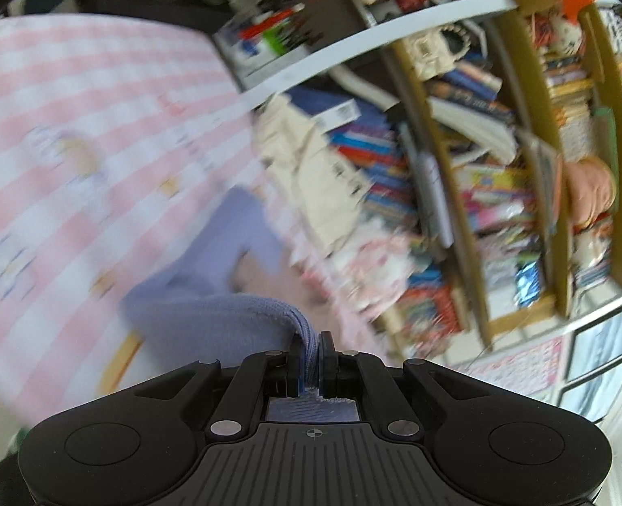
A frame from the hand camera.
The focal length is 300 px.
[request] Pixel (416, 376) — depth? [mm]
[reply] ~81 millimeters
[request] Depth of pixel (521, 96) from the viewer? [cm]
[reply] ~54.4 centimeters
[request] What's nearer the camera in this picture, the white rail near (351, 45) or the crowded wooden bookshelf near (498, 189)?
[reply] the white rail
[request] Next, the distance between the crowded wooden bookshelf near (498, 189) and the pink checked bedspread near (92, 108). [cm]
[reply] ~80.3 centimeters
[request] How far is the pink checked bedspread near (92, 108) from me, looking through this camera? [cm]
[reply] ~20.4 centimeters
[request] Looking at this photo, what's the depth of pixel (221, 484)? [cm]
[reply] ~4.1 centimeters
